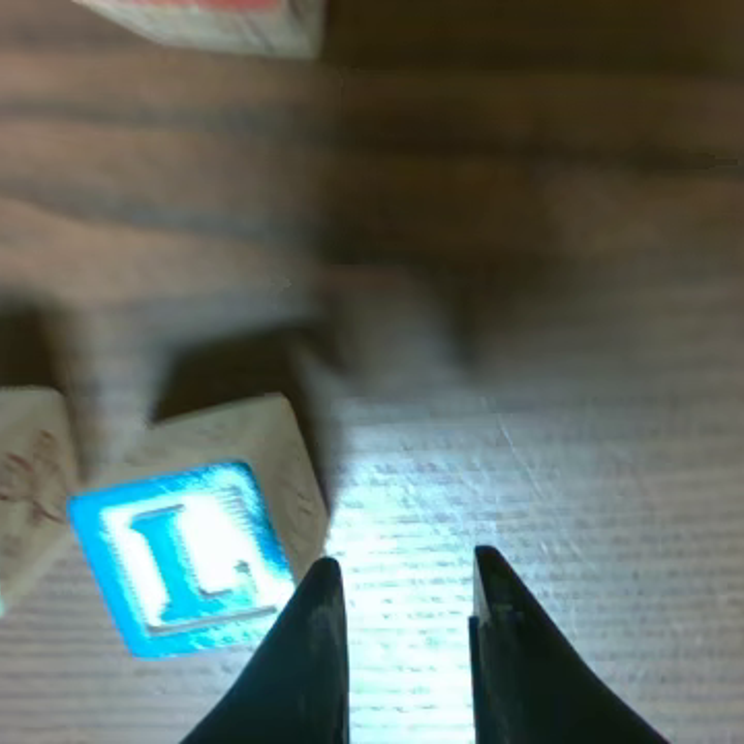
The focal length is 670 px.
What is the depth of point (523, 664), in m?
0.064
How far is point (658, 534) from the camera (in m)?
0.131
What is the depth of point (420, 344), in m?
0.123
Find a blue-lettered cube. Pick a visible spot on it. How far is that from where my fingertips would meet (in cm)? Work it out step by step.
Where the fingertips would meet: at (388, 614), depth ≈ 9.5 cm
Blue-lettered cube: at (201, 517), depth ≈ 10.1 cm
Forward = object depth - fingertip depth = 10.1 - 9.5 = 0.6 cm
Right of the fingertips ≈ -2.8 cm
Down from the fingertips ≈ -1.2 cm
Distance = √(forward² + right² + down²) = √(0.6² + (-2.8)² + (-1.2)²) = 3.1 cm
